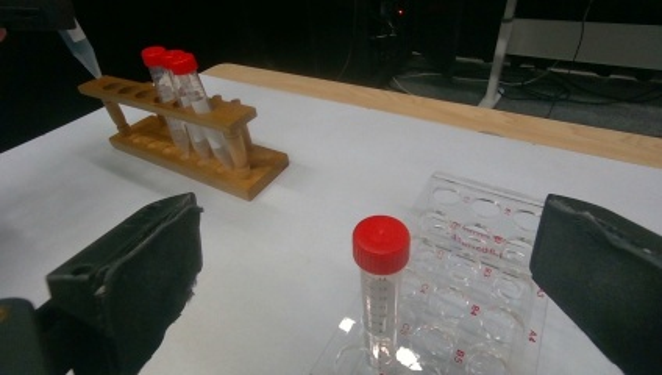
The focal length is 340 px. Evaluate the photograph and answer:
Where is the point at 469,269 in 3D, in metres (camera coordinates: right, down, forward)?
(0.072, 0.043, 0.175)

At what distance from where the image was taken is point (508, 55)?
1926mm

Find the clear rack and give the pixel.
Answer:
(476,258)

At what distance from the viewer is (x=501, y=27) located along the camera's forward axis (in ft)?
4.65

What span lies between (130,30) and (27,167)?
1.03 metres

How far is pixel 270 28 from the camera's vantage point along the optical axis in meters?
1.60

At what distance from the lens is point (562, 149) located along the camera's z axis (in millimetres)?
352

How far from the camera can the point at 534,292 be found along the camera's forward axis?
0.16 metres

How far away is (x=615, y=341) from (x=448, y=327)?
3.61 inches

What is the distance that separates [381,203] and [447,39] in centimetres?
152.3

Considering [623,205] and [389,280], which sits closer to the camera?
[389,280]

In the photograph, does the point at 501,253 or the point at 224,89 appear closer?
the point at 501,253

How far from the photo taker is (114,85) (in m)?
0.39

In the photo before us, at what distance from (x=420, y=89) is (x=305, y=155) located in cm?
162.2

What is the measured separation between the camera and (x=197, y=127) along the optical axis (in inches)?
13.16

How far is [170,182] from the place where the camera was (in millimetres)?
373

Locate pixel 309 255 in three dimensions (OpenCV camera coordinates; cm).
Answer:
(-1.7, 5.6, 27.8)

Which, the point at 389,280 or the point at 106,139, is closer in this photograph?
the point at 389,280
